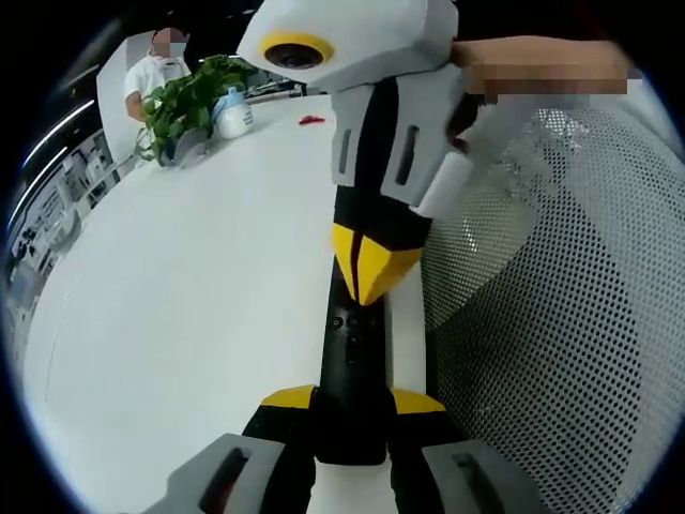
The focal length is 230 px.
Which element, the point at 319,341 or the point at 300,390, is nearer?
the point at 300,390

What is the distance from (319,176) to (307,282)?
0.182 m

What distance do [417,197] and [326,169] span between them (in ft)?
0.854

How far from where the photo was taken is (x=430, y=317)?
0.158 metres

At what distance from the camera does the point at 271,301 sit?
164mm

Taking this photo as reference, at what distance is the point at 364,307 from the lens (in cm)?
14.6

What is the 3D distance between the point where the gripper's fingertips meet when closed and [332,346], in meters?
0.016

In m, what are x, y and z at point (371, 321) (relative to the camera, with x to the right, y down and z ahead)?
(0.011, 0.029, 0.141)

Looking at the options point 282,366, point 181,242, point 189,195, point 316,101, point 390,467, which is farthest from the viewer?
point 316,101

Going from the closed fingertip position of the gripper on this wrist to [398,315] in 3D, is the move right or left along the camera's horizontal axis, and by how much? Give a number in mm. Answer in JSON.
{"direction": "right", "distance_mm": 34}

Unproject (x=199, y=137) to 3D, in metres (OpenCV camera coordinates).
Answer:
(-0.366, -0.328, 0.365)

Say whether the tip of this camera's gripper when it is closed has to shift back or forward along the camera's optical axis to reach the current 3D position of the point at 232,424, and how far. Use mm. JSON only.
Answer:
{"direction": "back", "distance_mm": 19}

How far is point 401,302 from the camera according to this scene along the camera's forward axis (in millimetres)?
162

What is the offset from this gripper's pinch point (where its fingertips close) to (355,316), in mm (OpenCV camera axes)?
(4, -25, 17)

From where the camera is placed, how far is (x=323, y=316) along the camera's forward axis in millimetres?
157

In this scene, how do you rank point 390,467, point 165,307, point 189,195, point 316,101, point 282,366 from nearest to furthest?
point 390,467
point 282,366
point 165,307
point 189,195
point 316,101

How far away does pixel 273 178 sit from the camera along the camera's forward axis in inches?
11.44

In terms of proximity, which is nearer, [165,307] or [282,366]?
[282,366]

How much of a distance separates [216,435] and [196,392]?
3.5 cm

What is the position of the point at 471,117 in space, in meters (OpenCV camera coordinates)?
(0.045, -0.061, 0.062)

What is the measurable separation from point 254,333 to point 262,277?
0.050 meters

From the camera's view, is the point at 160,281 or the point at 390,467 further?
the point at 160,281

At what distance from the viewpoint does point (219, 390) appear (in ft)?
0.389

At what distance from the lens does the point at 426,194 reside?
0.263 feet

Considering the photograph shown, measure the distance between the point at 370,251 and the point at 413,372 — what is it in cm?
8.0

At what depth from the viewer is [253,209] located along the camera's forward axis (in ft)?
0.794

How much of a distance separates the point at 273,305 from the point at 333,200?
14.2 cm
